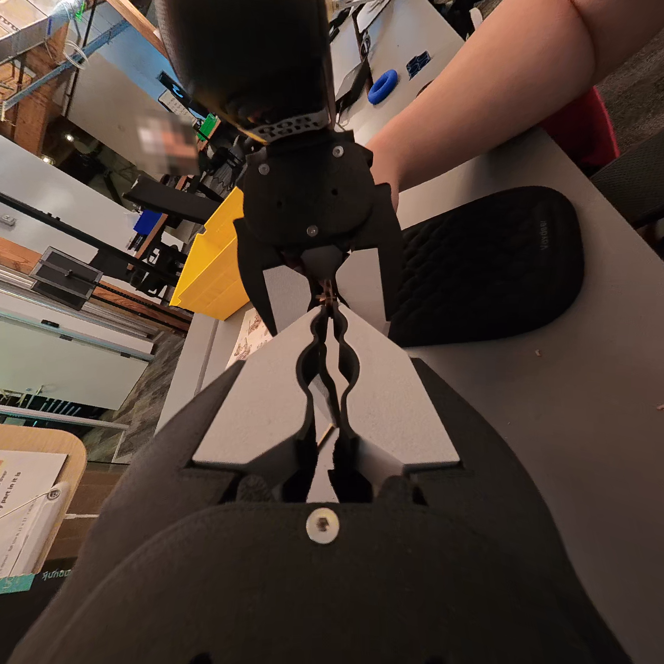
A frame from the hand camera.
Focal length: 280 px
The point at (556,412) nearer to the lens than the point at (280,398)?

Nope.

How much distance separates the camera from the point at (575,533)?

13.6 cm.

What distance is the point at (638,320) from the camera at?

15.2 cm.

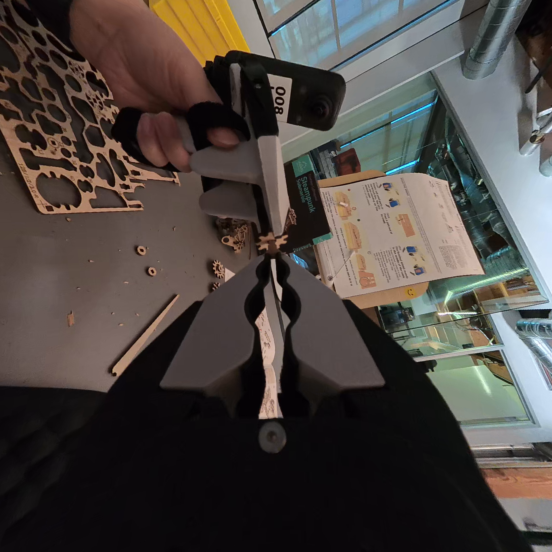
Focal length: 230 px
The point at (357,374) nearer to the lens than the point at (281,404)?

Yep.

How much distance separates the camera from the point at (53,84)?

20.0 cm.

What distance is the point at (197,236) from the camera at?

34.5 cm.

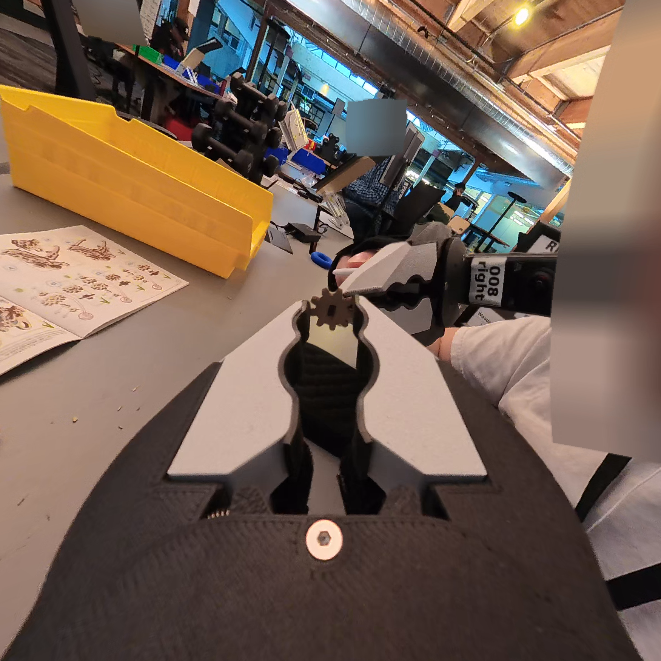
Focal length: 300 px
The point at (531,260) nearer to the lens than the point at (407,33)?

Yep.

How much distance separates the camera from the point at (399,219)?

224.7 cm.

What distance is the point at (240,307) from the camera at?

40.4 cm.

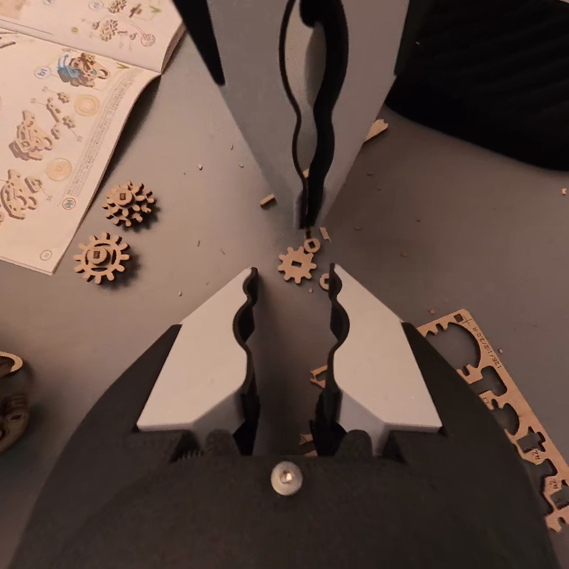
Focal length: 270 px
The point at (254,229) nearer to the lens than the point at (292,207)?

Nope.

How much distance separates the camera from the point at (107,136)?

17.3 cm.

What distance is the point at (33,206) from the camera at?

16.6 cm.

